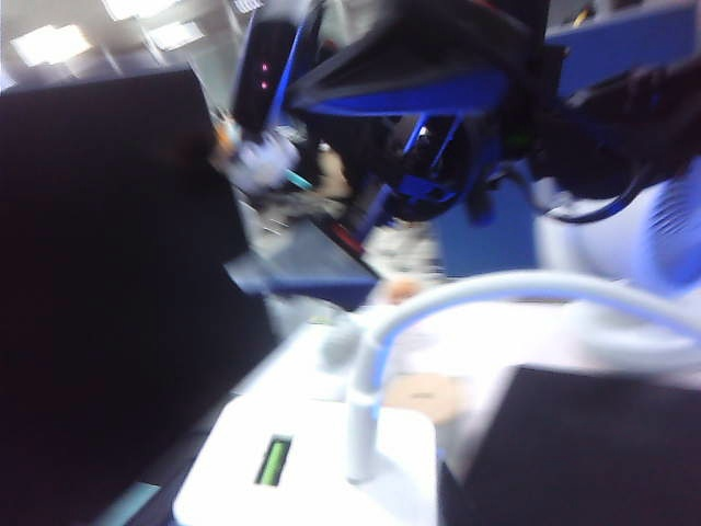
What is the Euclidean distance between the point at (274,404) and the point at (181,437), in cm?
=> 36.5 centimeters
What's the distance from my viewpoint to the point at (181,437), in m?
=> 0.423 meters
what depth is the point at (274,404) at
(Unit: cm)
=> 10.5 centimeters
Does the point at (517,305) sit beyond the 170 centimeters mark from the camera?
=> no
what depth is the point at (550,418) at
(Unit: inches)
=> 24.7 inches
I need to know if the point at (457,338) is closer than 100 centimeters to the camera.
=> yes
